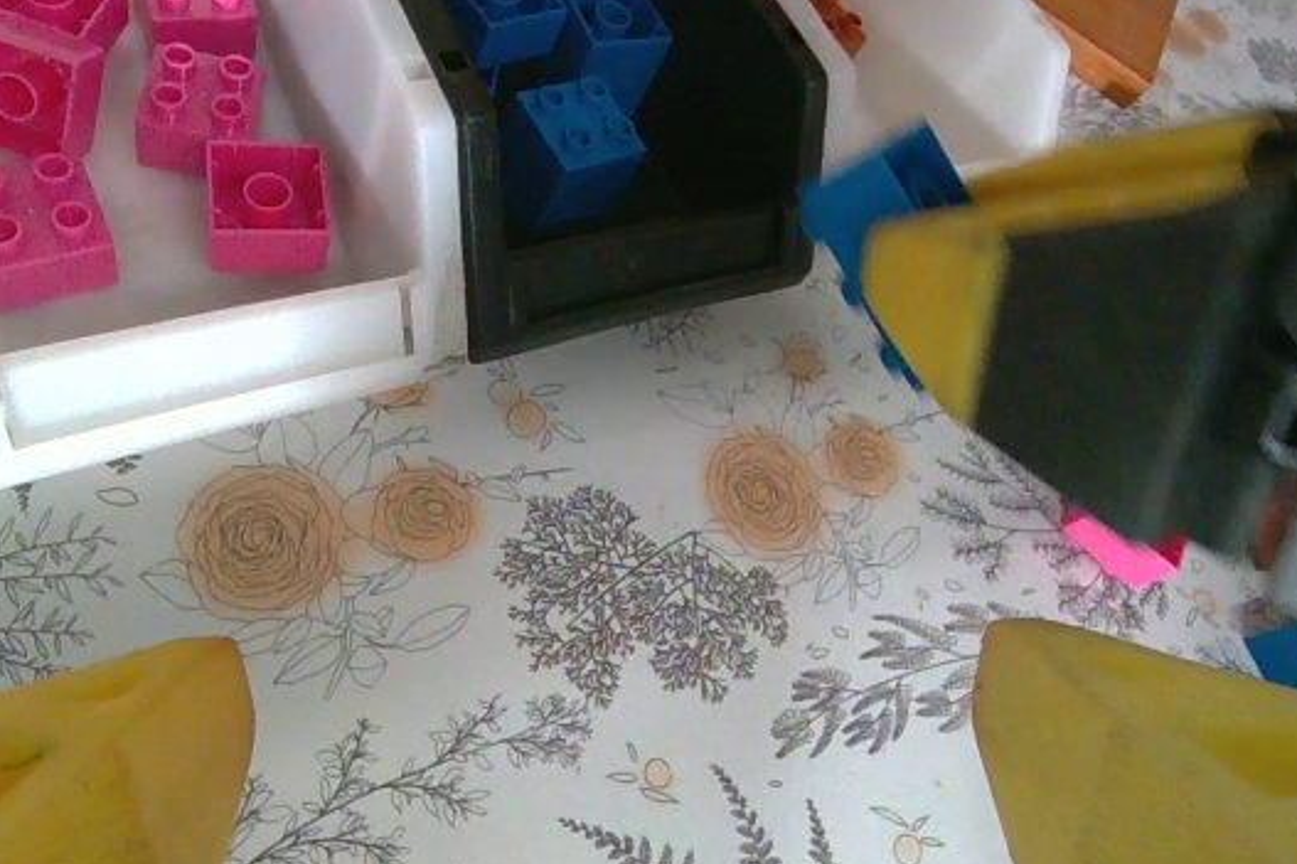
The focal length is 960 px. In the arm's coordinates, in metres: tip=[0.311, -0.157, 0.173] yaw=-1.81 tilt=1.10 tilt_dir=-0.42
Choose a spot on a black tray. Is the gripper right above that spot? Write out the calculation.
Black tray: pixel (636, 267)
Spot straight below the gripper: (378, 860)
Error right in the image ≈ 0.049 m
Error up in the image ≈ 0.147 m
Image right, in the arm's axes = (cos(yaw), sin(yaw)) = (cos(-1.81), sin(-1.81)) = (-0.237, -0.972)
Image up, in the arm's axes = (-sin(yaw), cos(yaw)) = (0.972, -0.237)
Move = error right * image right + error up * image up = 0.049 * (-0.237, -0.972) + 0.147 * (0.972, -0.237) = (0.131, -0.082) m
Target = tip + move = (0.311, -0.157) + (0.131, -0.082) = (0.442, -0.239) m
Distance to move = sqrt(0.131^2 + (-0.082)^2) = 0.155 m
Lined up (within 0.02 m)? 0.155 >= 0.02, so no
